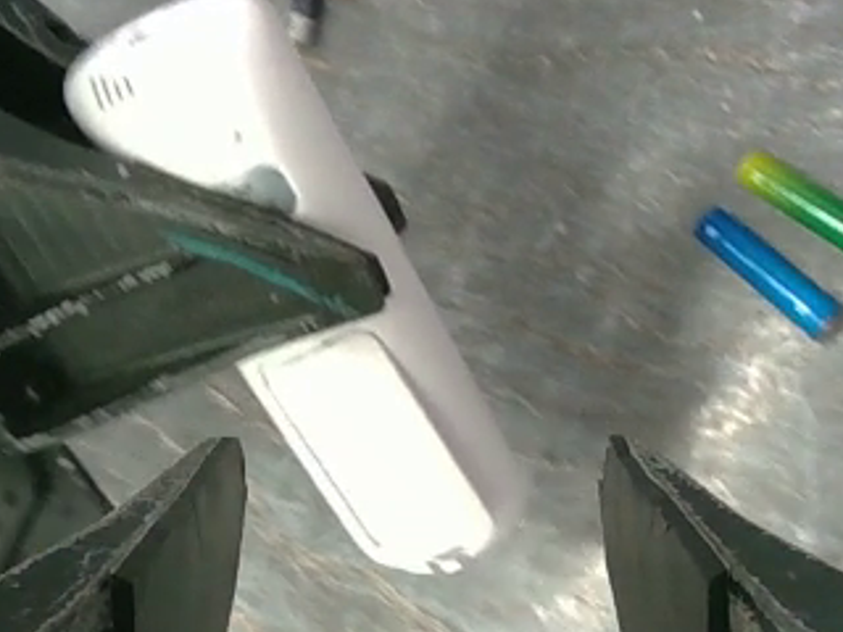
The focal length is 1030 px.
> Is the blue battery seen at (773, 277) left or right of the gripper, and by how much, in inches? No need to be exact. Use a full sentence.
In the left-right direction, the blue battery seen at (773, 277) is displaced from the claw by 3 in right.
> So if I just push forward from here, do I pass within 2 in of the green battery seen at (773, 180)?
No.
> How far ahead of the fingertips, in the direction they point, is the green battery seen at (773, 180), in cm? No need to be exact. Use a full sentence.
The green battery seen at (773, 180) lies ahead of the gripper tips, along the gripper axis, by 11 cm.
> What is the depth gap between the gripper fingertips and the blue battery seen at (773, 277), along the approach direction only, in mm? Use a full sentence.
The axial distance from the jaws to the blue battery seen at (773, 277) is 91 mm.
